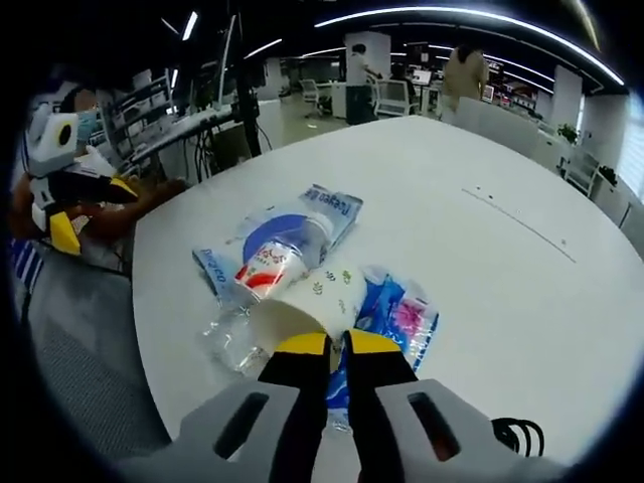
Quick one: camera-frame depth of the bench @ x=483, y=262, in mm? It's about 223 millimetres away.
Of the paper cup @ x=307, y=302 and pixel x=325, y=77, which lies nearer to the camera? The paper cup @ x=307, y=302 is closer.
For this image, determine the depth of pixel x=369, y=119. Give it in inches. Close to 122.4 inches.
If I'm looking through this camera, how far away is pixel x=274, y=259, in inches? 6.8 inches.
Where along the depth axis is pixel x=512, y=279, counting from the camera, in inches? I'd estimate 7.7 inches.
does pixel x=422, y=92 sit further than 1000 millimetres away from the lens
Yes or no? Yes.
